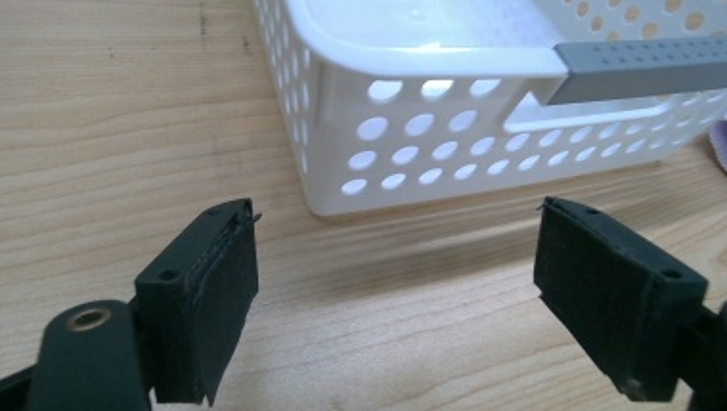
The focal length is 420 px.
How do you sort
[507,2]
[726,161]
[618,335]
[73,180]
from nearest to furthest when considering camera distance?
[618,335] → [73,180] → [726,161] → [507,2]

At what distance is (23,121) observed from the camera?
0.165m

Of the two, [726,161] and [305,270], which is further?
[726,161]

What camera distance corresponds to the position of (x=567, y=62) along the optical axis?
10.7cm

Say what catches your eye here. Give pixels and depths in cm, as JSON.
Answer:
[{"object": "wooden table", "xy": [83, 134], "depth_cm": 16.7}]

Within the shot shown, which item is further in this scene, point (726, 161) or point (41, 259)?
point (726, 161)

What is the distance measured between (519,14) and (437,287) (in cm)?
21.4

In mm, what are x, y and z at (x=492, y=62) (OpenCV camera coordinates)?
(32, -36, 103)

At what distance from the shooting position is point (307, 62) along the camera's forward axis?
0.103m

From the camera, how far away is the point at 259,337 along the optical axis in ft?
0.447

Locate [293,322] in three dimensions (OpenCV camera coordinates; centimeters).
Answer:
(-2.4, 4.0, 14.1)

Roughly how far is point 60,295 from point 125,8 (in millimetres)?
160

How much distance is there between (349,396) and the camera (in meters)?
0.131

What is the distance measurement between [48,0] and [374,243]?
0.210 metres

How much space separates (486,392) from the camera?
0.457 ft

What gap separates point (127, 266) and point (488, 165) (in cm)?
13.7

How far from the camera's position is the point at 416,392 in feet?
0.444

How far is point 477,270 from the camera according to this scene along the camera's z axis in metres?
0.165
